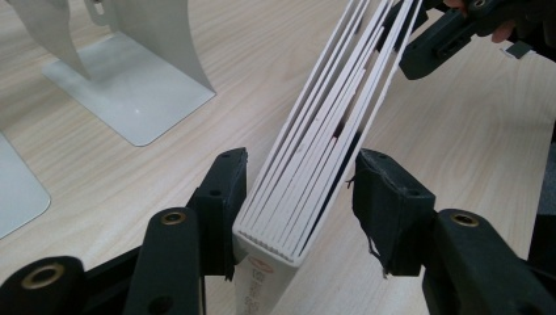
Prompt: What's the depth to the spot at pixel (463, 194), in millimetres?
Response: About 230 millimetres.

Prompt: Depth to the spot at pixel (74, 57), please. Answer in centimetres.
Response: About 21 centimetres.

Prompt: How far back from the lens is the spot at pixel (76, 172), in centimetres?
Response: About 20 centimetres.

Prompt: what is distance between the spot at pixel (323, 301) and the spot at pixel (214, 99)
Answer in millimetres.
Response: About 184 millimetres.

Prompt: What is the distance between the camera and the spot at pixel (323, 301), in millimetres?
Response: About 170 millimetres.

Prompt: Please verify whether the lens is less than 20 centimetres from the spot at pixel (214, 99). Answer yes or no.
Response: No.

